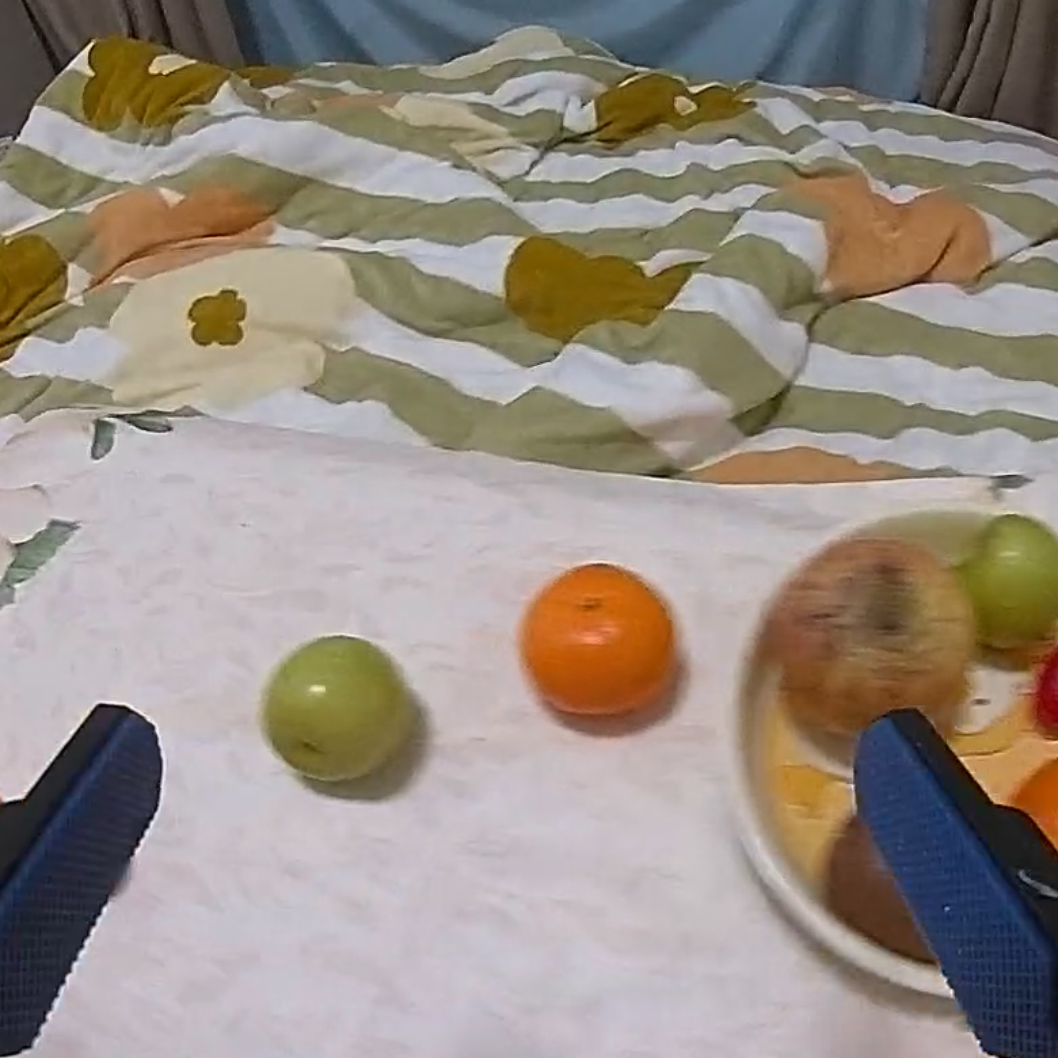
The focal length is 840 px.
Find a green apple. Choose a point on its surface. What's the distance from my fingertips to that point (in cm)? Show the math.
Where the fingertips would meet: pixel (507, 714), depth: about 12.9 cm
Green apple: pixel (339, 708), depth: about 27.8 cm
Ahead = object depth - fingertip depth = 27.8 - 12.9 = 14.9 cm
Right of the fingertips: about -5.7 cm
Down from the fingertips: about 4.1 cm
Straight-line distance = sqrt(ahead^2 + right^2 + down^2) = sqrt(14.9^2 + (-5.7)^2 + 4.1^2) = 16.5 cm
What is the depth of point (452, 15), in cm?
139.5
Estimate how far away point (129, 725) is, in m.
0.099
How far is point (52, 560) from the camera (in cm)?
40.2
